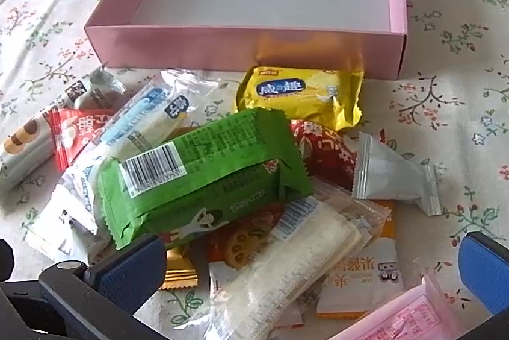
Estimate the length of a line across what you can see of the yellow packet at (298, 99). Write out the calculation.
Physical size ≈ 8.3 cm
Edge pixels: (236, 98), (359, 100)
Size in pixels = √((359 - 236)² + (100 - 98)²) = 123 px
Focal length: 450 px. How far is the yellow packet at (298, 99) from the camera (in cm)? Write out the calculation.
Depth = focal length × physical size / size in pixels = 450 × 8.3 / 123 = 30.4 cm
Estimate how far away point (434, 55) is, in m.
0.352
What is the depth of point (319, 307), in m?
0.221
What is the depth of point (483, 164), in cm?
28.5
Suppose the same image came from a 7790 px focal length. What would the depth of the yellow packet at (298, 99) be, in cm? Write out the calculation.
Depth = focal length × physical size / size in pixels = 7790 × 8.3 / 123 = 525.7 cm
